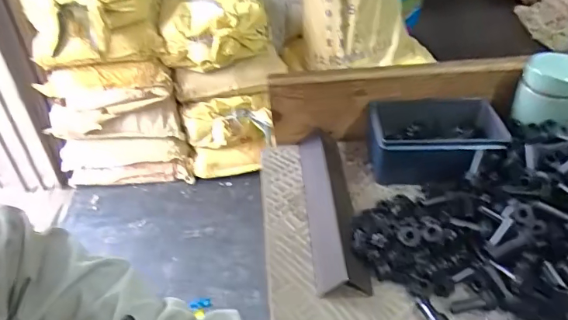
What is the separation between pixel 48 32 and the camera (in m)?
1.59

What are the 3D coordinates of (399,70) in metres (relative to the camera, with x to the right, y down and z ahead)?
(0.142, -0.110, 0.553)

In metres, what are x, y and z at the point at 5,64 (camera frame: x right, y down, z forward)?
(-0.991, -0.338, 1.599)

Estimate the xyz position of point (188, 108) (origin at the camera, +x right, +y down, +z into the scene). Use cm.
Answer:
(-38.2, -20.6, 179.2)

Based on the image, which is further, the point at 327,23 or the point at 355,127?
the point at 327,23

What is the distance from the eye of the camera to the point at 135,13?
1.66 m

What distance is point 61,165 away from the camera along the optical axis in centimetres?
185.8

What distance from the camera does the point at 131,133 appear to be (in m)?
1.83

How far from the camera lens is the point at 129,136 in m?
1.83

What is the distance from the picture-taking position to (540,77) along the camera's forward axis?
528mm

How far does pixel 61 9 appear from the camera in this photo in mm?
1552

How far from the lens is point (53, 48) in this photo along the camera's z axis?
1.62 meters

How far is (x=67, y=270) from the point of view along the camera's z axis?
33.8cm

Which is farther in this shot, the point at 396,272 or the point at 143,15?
the point at 143,15

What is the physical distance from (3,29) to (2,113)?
31.1cm

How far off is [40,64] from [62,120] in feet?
0.73

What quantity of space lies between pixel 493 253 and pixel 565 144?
0.16 meters

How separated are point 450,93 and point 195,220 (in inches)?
54.11

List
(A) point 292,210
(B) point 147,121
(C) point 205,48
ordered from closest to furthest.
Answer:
(A) point 292,210, (C) point 205,48, (B) point 147,121

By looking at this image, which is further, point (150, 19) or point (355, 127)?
point (150, 19)

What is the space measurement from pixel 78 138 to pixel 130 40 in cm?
45.7

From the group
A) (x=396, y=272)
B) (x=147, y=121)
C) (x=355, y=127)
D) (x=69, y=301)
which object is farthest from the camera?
(x=147, y=121)

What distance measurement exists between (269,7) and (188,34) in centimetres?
72.1
